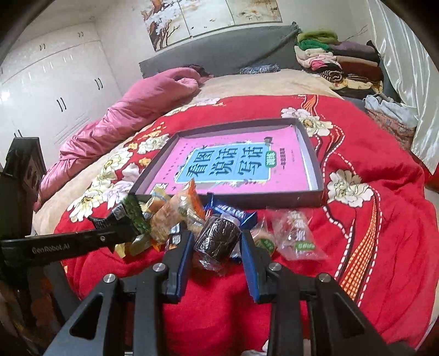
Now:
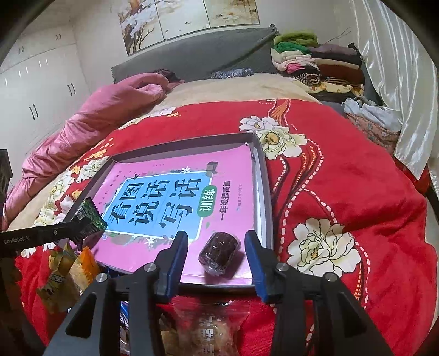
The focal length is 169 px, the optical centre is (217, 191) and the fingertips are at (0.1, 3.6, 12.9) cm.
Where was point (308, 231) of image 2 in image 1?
[338, 178]
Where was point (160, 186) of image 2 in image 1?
[231, 151]
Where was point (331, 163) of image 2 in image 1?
[350, 139]
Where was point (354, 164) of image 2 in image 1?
[366, 141]
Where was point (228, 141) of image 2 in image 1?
[278, 123]
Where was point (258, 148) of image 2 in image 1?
[301, 128]
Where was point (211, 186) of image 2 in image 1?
[272, 151]
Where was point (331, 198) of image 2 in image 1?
[351, 158]
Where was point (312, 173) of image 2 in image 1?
[337, 144]
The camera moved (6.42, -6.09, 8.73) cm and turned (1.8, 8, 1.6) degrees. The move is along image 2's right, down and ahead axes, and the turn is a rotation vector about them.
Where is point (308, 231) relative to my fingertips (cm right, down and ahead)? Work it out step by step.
Same point in image 1: (338, 178)
Lens distortion: too large to triangulate
Estimated depth ≈ 15.6 cm
Right of the camera ≈ 9.5 cm
Down from the camera ≈ 4.2 cm
From the fingertips = (right, down, depth) - fingertips = (9.5, 4.2, 15.6) - (0.1, 3.6, 12.9) = (9.4, 0.6, 2.7) cm
If I closed now, would that point be between the fingertips? no
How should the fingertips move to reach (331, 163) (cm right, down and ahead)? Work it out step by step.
Same point in image 1: (350, 139)
Lens distortion: too large to triangulate
Estimated depth ≈ 18.8 cm
Right of the camera ≈ 15.3 cm
Down from the camera ≈ -3.8 cm
From the fingertips = (right, down, depth) - fingertips = (15.3, -3.8, 18.8) - (0.1, 3.6, 12.9) = (15.2, -7.4, 5.9) cm
If I closed now, would that point be between the fingertips? no
